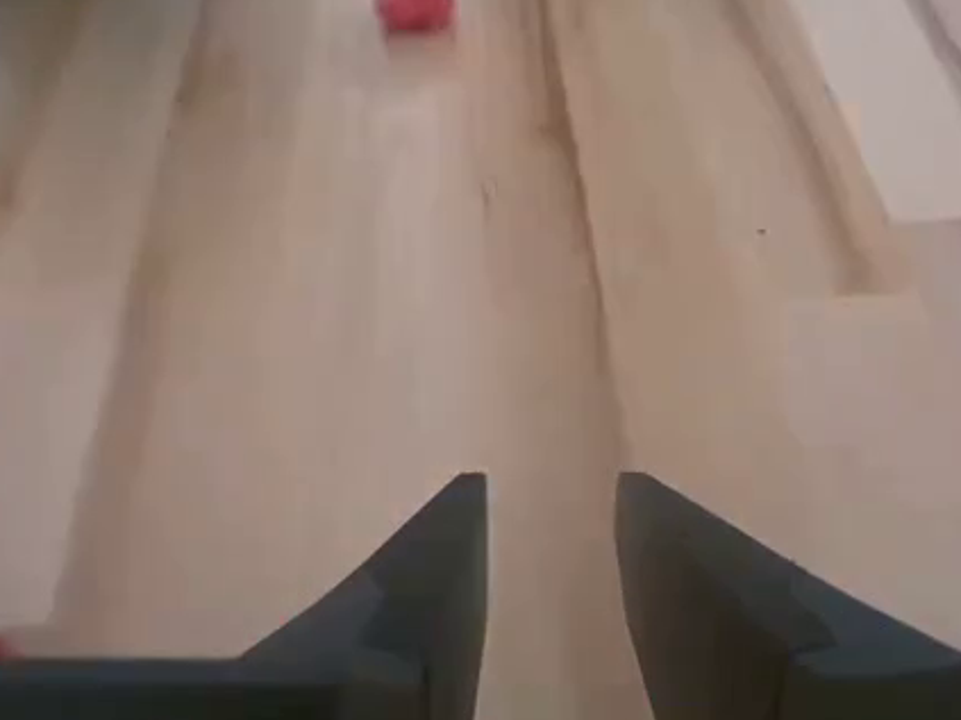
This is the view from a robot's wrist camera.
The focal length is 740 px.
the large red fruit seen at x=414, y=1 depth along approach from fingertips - 8 inches
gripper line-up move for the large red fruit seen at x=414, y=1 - 2 inches left, 3 inches up
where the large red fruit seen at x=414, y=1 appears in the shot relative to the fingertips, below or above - above
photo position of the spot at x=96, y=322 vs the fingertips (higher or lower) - higher
